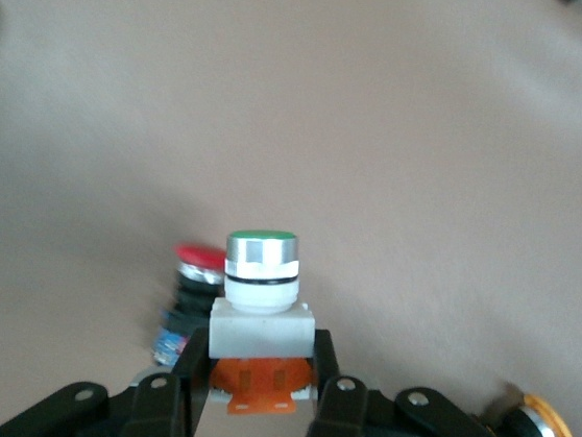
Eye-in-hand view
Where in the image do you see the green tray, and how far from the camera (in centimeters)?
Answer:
Not found
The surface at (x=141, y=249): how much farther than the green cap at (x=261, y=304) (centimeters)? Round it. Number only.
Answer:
12
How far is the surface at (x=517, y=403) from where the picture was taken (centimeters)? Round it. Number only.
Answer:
29
